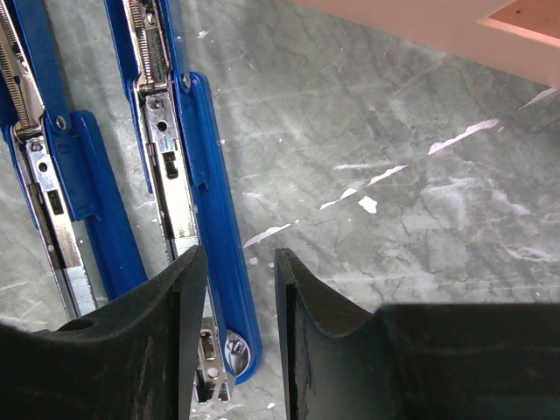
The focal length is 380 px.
Q1. Length of the straight line joining the spot at pixel [237, 36] and the spot at pixel [172, 311]?
(a) 12 centimetres
(b) 39 centimetres
(c) 18 centimetres
(d) 27 centimetres
A1. a

Q2. what is the distance from camera to the spot at pixel [237, 36] minus the distance to the spot at pixel [172, 311]
(a) 58 centimetres
(b) 7 centimetres
(c) 29 centimetres
(d) 15 centimetres
A2. b

Q3. What's the depth of the spot at pixel [104, 48] in this frame?
(a) 30 centimetres
(b) 56 centimetres
(c) 17 centimetres
A3. c

